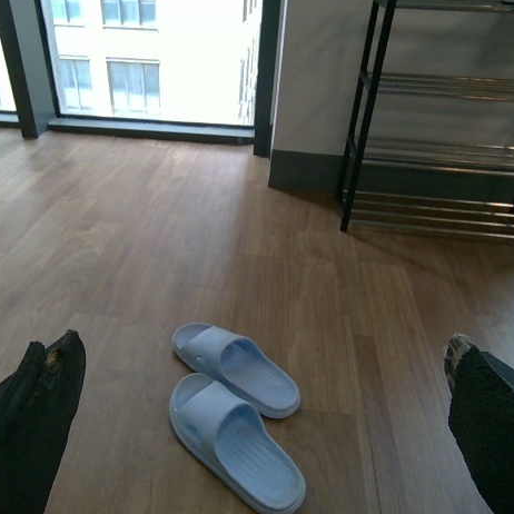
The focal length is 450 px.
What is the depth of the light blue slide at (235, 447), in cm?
60.7
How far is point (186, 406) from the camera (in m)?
0.61
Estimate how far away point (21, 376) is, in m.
0.08
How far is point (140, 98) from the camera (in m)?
1.68
